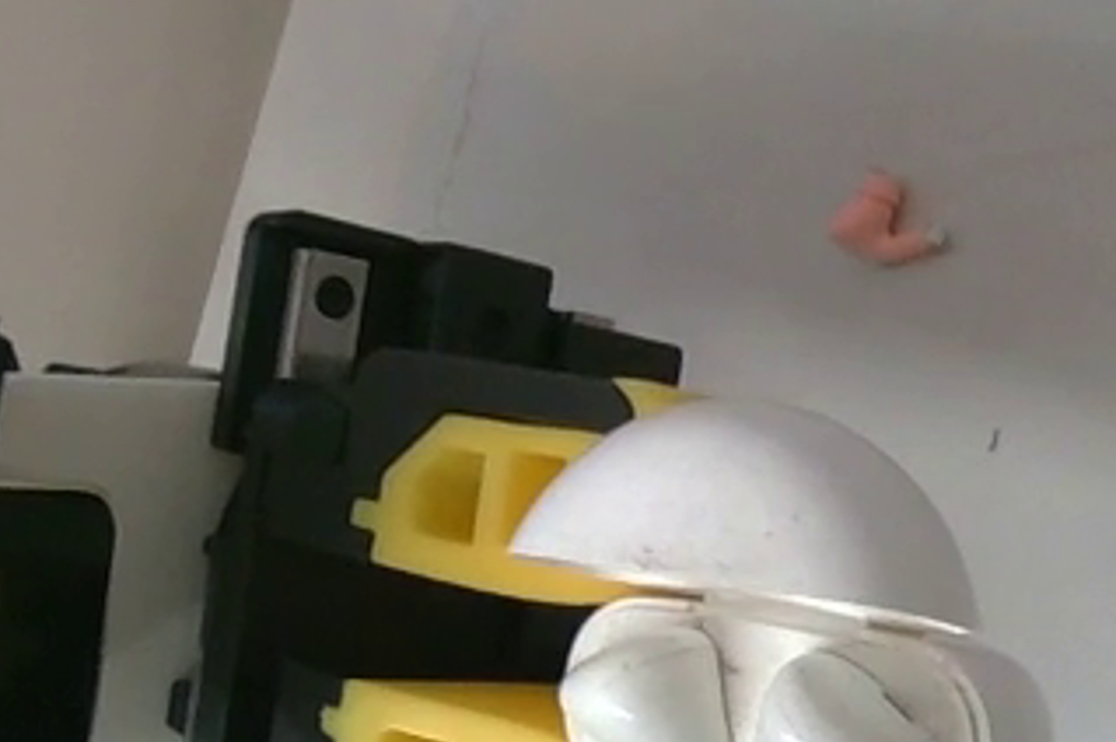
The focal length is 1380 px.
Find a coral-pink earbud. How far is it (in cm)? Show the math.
Position in the image: (872, 229)
Opposite edges: (855, 201), (926, 258)
Size in pixels = sqrt((926 - 855)**2 + (258 - 201)**2) = 91 px
Physical size ~ 2.4 cm
Depth = focal length * physical size / size in pixels = 1380 * 2.4 / 91 = 36.4 cm
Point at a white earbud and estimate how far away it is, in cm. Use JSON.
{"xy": [645, 701], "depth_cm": 12.9}
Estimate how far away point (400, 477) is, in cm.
16.3
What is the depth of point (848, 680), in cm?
11.9
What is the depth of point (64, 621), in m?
0.16
